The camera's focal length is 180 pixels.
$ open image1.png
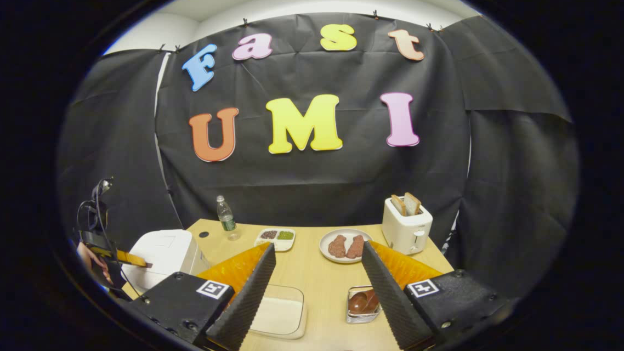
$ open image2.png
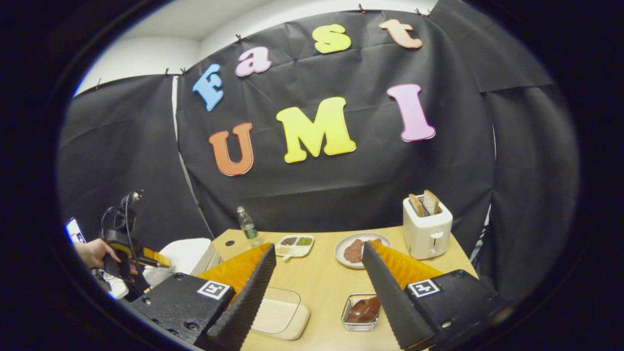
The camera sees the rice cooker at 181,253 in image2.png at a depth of 45 centimetres.
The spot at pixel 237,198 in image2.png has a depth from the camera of 98 centimetres.
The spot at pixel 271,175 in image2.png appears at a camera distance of 92 centimetres.
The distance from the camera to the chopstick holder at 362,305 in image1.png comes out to 27 centimetres.
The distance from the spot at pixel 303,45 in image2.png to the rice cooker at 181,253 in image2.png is 125 centimetres.
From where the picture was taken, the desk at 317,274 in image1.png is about 48 centimetres away.
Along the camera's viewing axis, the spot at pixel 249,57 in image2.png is 80 centimetres out.
